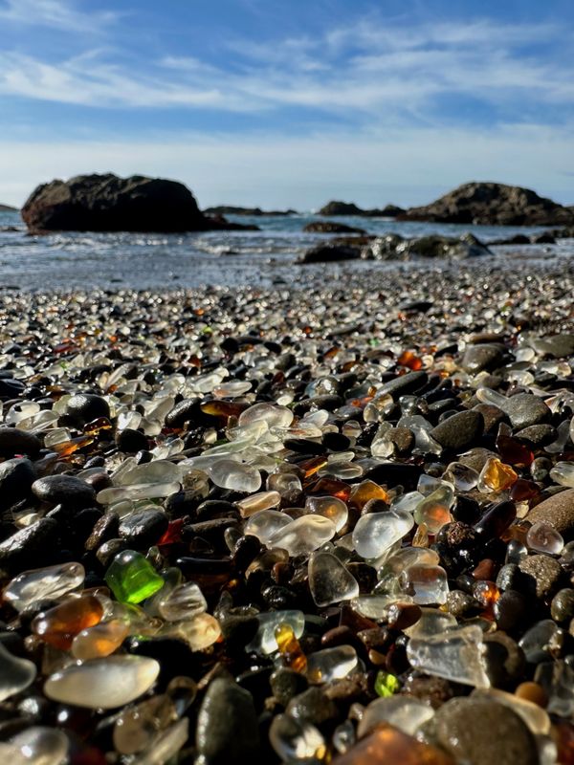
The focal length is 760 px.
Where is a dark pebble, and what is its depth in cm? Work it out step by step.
Pixel: (64, 491)
Endpoints: (32, 485), (95, 496)
Apparent size = sqrt((95 - 32)^2 + (496 - 485)^2) = 64 px
True size: about 1.5 cm
Depth = focal length * true size / apparent size = 760 * 1.5 / 64 = 17.8 cm
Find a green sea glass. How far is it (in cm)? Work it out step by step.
Pixel: (132, 578)
Endpoints: (111, 562), (155, 592)
Apparent size = sqrt((155 - 111)^2 + (592 - 562)^2) = 53 px
True size: about 1.1 cm
Depth = focal length * true size / apparent size = 760 * 1.1 / 53 = 15.8 cm
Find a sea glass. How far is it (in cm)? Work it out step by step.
Pixel: (103, 682)
Endpoints: (44, 691), (159, 671)
Apparent size = sqrt((159 - 44)^2 + (691 - 671)^2) = 117 px
True size: about 1.9 cm
Depth = focal length * true size / apparent size = 760 * 1.9 / 117 = 12.3 cm
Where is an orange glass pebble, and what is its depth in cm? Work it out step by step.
Pixel: (67, 621)
Endpoints: (37, 635), (100, 603)
Apparent size = sqrt((100 - 37)^2 + (635 - 603)^2) = 71 px
True size: about 1.3 cm
Depth = focal length * true size / apparent size = 760 * 1.3 / 71 = 13.9 cm
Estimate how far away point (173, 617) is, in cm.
14.4
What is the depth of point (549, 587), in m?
0.15
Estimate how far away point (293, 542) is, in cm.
16.4
